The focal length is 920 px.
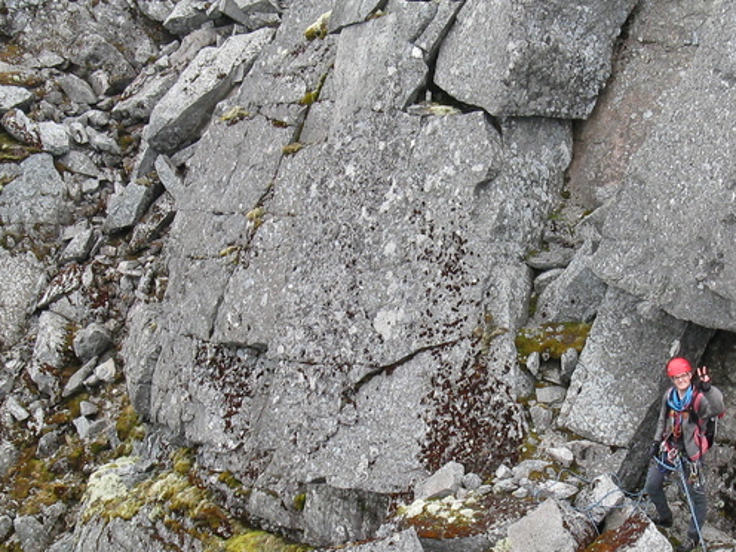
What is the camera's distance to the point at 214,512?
1334 centimetres

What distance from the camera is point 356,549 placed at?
32.8 feet

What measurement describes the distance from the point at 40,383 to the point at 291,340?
199 inches

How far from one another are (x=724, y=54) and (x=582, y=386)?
4418mm

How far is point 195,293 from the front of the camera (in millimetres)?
15408

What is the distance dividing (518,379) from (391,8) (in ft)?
21.4

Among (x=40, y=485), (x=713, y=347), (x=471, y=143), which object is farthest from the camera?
(x=40, y=485)

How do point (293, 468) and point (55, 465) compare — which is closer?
point (293, 468)

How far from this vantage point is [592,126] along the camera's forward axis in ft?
42.5

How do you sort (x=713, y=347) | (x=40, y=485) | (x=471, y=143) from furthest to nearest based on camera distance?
1. (x=40, y=485)
2. (x=471, y=143)
3. (x=713, y=347)

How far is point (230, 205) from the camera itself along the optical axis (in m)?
15.8

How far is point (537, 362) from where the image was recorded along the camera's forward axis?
458 inches

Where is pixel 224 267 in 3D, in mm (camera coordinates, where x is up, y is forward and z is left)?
(101, 15179, 2117)

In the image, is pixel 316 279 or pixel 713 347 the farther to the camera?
pixel 316 279

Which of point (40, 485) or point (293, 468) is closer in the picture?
point (293, 468)

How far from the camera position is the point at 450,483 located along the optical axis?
11.0m

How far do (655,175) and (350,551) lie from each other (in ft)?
18.6

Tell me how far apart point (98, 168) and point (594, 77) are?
9.89 m

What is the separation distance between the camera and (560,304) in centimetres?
1179

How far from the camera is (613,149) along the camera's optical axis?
41.4ft

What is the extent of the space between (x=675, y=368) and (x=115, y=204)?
11.4 m

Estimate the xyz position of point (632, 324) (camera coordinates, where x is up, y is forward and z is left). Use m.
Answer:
(-0.59, 10.91, -3.26)

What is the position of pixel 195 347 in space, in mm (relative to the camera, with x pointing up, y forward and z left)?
(-1139, 15015, 2542)
